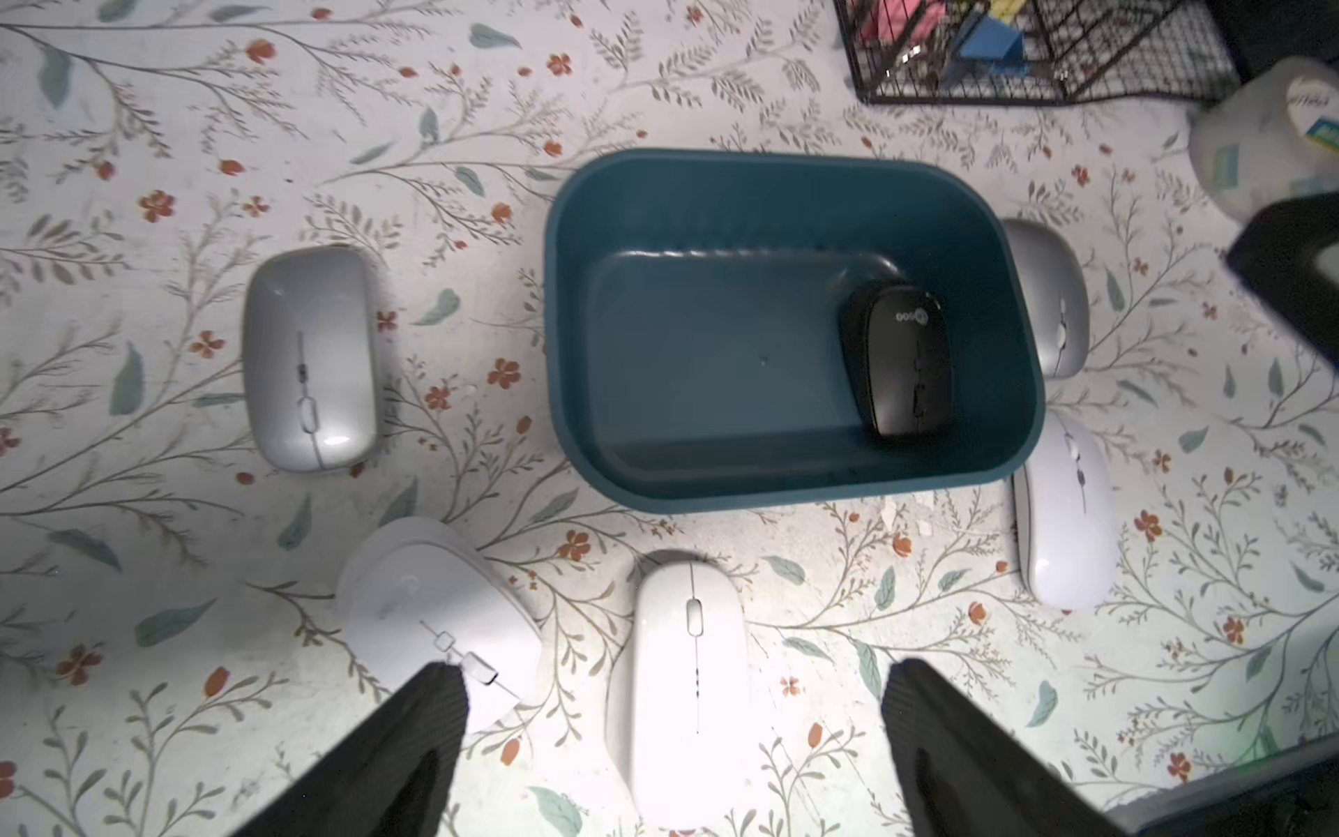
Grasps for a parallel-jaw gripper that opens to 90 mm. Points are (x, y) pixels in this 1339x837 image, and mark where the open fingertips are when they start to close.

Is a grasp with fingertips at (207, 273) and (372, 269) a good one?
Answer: No

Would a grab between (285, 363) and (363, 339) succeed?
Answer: No

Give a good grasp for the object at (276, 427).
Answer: [[238, 370], [409, 349]]

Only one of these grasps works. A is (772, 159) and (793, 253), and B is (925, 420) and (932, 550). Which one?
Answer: A

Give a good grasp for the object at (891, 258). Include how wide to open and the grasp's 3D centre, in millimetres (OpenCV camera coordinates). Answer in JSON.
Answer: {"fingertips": [[798, 449], [809, 529]], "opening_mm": 37, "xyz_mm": [68, 33, 236]}

